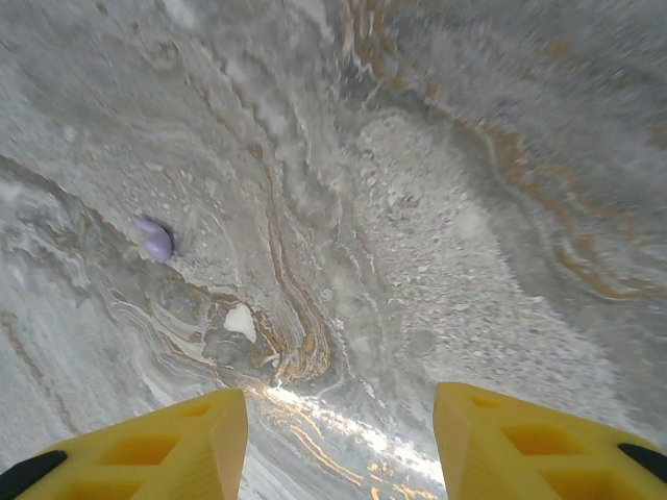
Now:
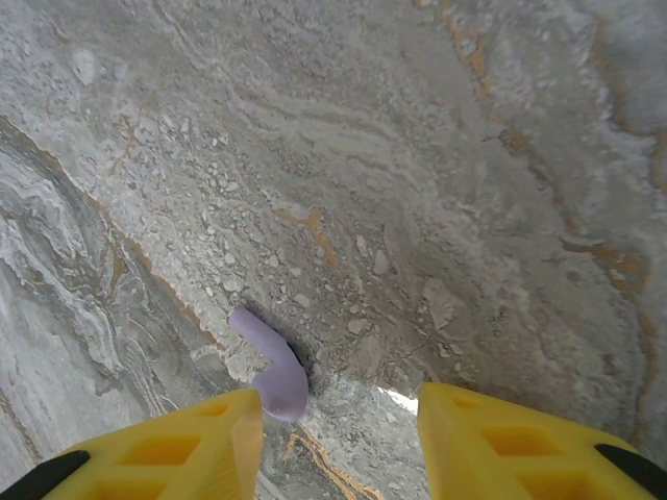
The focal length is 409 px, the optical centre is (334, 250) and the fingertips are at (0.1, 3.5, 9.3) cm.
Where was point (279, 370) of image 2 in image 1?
[157, 236]
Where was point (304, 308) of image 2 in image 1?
[167, 209]
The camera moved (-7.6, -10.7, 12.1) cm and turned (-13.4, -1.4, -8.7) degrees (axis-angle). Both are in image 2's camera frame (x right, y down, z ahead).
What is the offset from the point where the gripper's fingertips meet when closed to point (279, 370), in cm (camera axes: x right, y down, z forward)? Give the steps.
Same point in image 1: (157, 236)
Lens distortion: small
Corrected for the turn = (157, 236) rotated by (13.4, 1.4, 8.7) degrees = (173, 111)
Parallax in y = 111 − 370 = -259 px
Pixels from centre = 111 − 250 = -139 px
Depth = (focal length × move down − pixels from centre × move ahead) / parallax = (409 × (-10.7) − (-139) × 12.1) / (-259) = (-4376.3 − (-1681.9)) / (-259) = -2694.4 / (-259) = 10.4 cm
Right of the camera = (x − centre x) × depth / focal length = (279 − 334) × 10.4 / 409 = -1.4 cm
Down from the camera = (y − centre y) × depth / focal length = (370 − 250) × 10.4 / 409 = 3.1 cm
From the fingertips = (right, down, depth) − fingertips = (-1.4, 3.1, 10.4) − (0.1, 3.5, 9.3) = (-1.5, -0.4, 1.1) cm
If I closed now, would that point be between the fingertips? maybe
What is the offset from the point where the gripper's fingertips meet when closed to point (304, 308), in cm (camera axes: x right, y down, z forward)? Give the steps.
Same point in image 1: (167, 209)
Lens distortion: small
Corrected for the turn = (167, 209) rotated by (13.4, 1.4, 8.7) degrees = (185, 83)
Parallax in y = 83 − 308 = -225 px
Pixels from centre = 83 − 250 = -167 px
Depth = (focal length × move down − pixels from centre × move ahead) / parallax = (409 × (-10.7) − (-167) × 12.1) / (-225) = (-4376.3 − (-2020.7)) / (-225) = -2355.6 / (-225) = 10.5 cm
Right of the camera = (x − centre x) × depth / focal length = (304 − 334) × 10.5 / 409 = -0.8 cm
Down from the camera = (y − centre y) × depth / focal length = (308 − 250) × 10.5 / 409 = 1.5 cm
From the fingertips = (right, down, depth) − fingertips = (-0.8, 1.5, 10.5) − (0.1, 3.5, 9.3) = (-0.9, -2.0, 1.2) cm
If I closed now, would that point be between the fingertips? no
